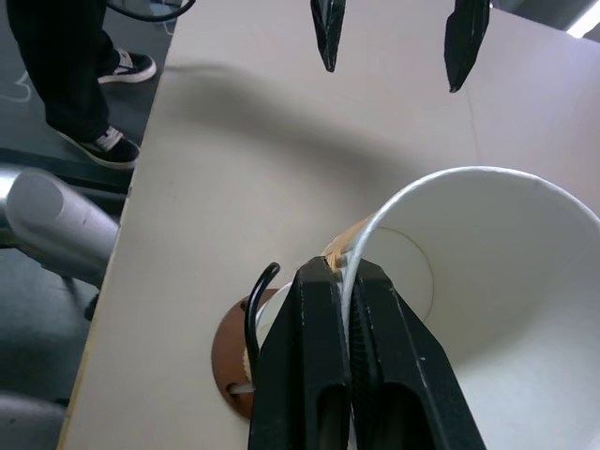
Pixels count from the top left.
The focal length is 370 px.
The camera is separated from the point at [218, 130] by 0.37 meters.
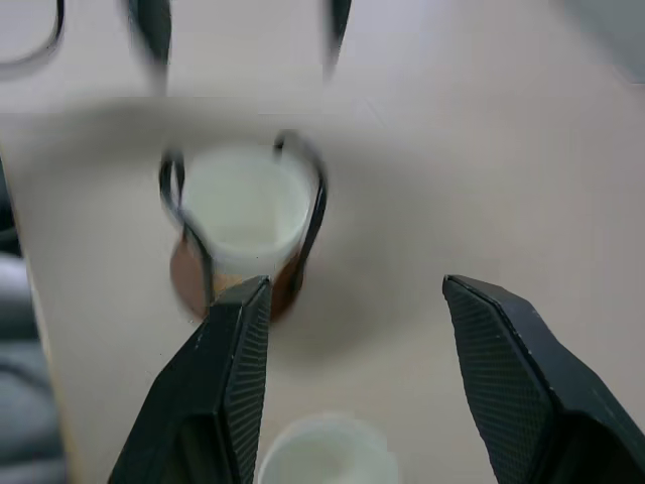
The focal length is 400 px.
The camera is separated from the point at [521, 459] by 0.07 meters.
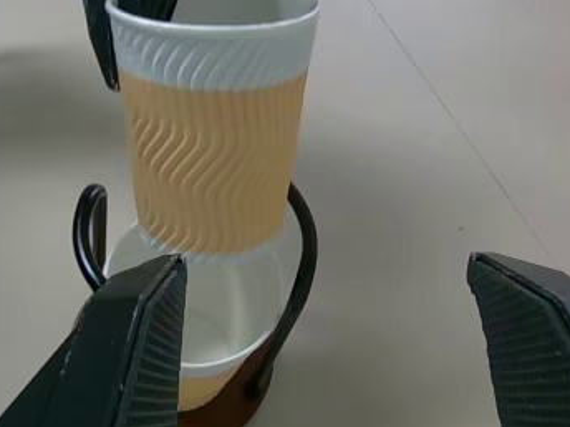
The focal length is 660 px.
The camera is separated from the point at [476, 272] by 0.11 meters.
